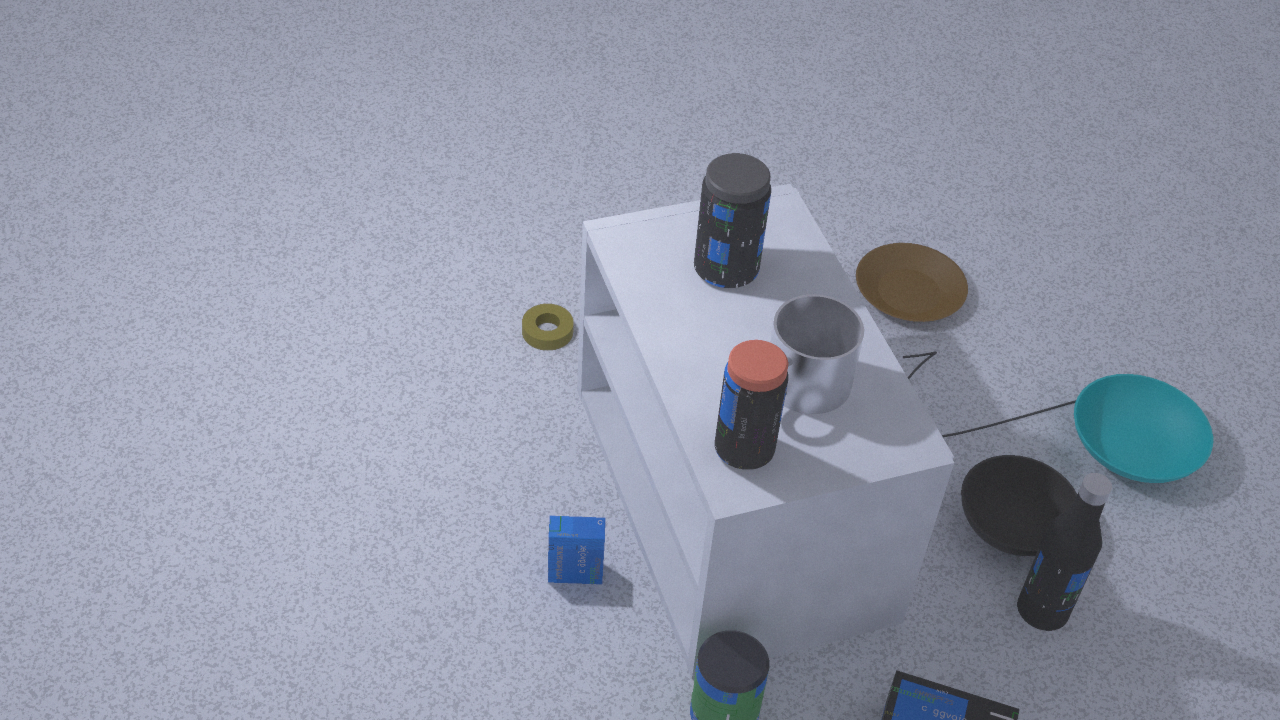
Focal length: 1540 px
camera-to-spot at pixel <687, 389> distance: 1.6 m
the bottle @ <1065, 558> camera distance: 1.7 m
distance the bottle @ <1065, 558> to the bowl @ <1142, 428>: 0.4 m
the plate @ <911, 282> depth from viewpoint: 2.1 m
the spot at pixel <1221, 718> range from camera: 1.7 m
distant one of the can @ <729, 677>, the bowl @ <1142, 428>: the bowl
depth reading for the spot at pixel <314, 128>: 2.3 m
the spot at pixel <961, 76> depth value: 2.4 m
